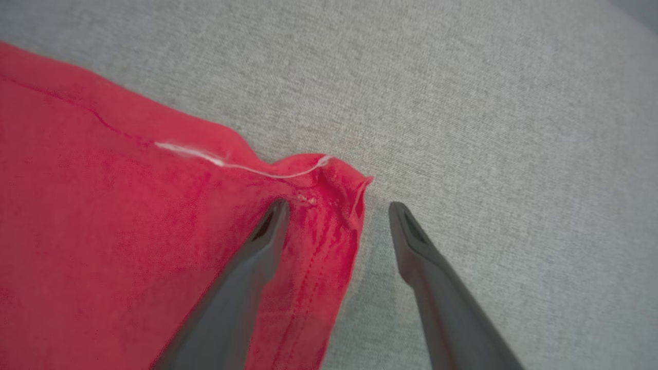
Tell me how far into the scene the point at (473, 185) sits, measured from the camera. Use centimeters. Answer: It's roughly 12.3 centimeters from the lens.
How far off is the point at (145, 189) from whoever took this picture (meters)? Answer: Maybe 0.096 meters.
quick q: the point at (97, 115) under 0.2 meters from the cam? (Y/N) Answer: Y
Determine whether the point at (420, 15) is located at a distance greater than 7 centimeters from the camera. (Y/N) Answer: Y
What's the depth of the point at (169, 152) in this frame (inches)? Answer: Estimated at 3.7 inches.
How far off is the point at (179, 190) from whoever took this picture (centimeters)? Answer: The point at (179, 190) sits about 9.8 centimeters away.
